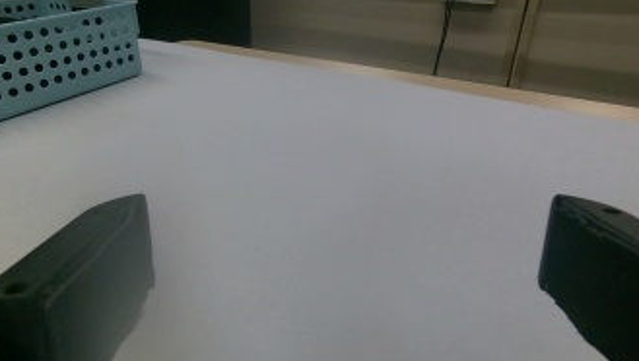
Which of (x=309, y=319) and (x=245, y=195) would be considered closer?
(x=309, y=319)

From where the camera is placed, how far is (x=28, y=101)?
398mm

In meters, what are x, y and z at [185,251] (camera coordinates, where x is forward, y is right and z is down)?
(0.231, -0.074, 0.039)

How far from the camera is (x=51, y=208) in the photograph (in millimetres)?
265

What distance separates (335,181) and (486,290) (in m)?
0.12

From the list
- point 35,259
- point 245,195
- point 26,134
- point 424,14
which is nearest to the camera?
point 35,259

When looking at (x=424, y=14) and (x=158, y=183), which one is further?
(x=424, y=14)

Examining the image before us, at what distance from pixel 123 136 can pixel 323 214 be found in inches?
8.08

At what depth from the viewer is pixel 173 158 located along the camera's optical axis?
322mm

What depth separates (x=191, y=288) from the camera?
207mm

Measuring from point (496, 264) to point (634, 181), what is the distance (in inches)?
5.67

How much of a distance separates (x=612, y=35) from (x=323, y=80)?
1.19 metres

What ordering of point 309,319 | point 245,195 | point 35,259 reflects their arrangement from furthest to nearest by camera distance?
point 245,195
point 309,319
point 35,259

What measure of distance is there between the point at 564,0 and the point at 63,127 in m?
1.39

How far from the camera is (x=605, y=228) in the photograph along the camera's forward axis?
79mm

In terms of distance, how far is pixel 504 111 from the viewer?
394 millimetres

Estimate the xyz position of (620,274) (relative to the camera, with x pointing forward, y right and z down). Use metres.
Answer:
(0.074, 0.052, 0.016)

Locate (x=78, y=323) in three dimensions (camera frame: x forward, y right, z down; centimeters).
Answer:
(6.2, -3.6, 2.1)

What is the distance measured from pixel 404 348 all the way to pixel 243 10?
1432 millimetres

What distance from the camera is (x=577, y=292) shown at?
85mm

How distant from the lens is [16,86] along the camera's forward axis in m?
0.38

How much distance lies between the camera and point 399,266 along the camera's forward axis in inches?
8.65
